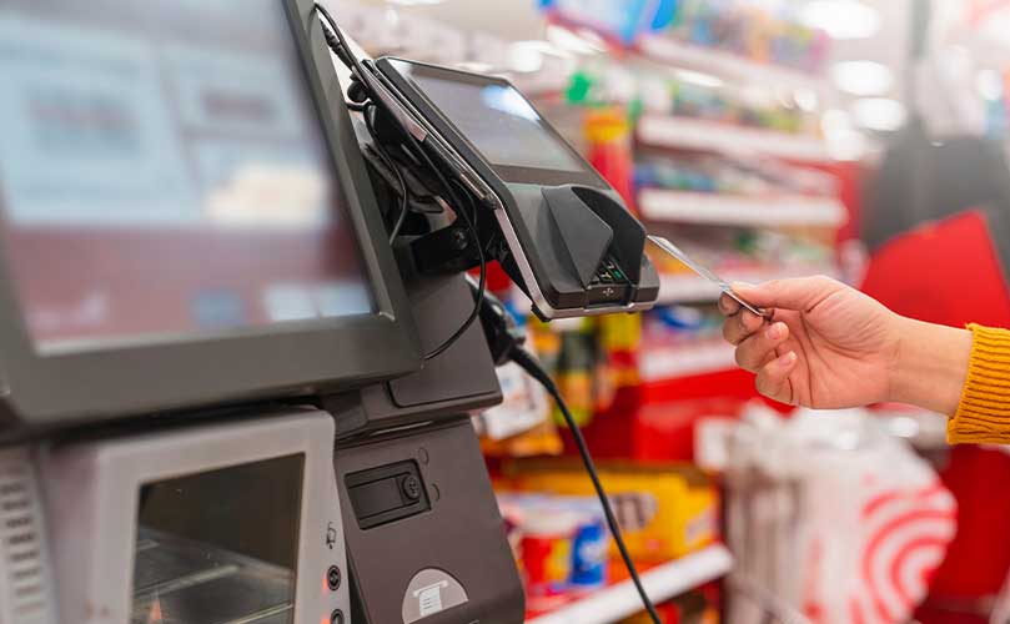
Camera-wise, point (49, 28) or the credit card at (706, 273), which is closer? Point (49, 28)
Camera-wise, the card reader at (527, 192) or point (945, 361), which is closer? The card reader at (527, 192)
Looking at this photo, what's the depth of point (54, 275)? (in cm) Around 73.1 cm
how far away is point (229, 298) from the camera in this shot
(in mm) Around 788 mm
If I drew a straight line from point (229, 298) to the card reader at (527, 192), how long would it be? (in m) Around 0.171 m
